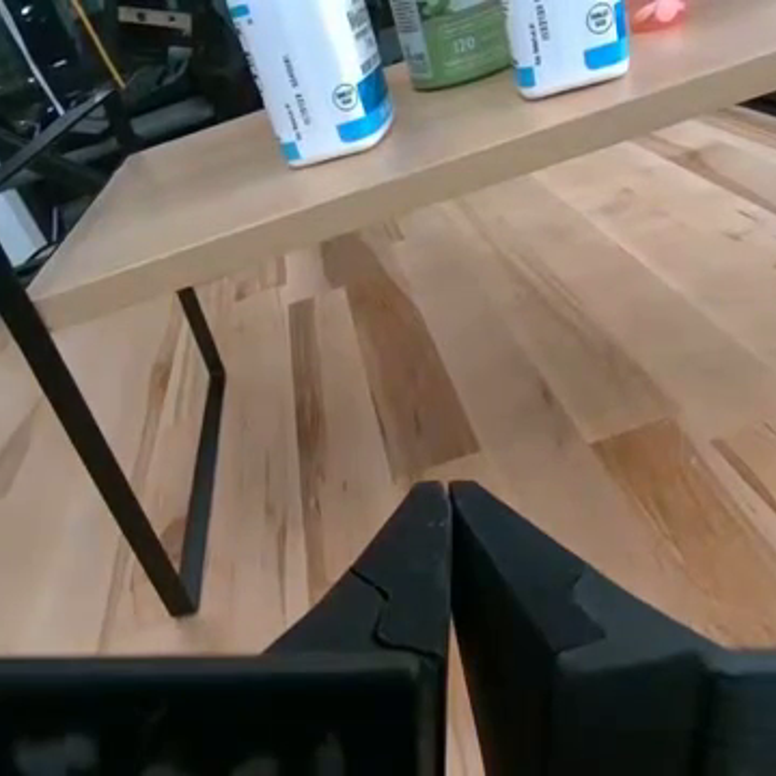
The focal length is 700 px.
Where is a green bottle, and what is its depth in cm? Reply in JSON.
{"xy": [453, 42], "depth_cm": 27.3}
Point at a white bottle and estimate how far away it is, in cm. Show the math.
Pixel: (311, 44)
Endpoints: (259, 85), (378, 55)
Size in pixels = sqrt((378 - 259)^2 + (85 - 55)^2) = 123 px
Physical size: about 4.2 cm
Distance = focal length * physical size / size in pixels = 700 * 4.2 / 123 = 23.9 cm
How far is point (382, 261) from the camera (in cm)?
52.2
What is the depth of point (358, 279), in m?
0.508
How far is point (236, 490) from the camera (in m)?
0.349
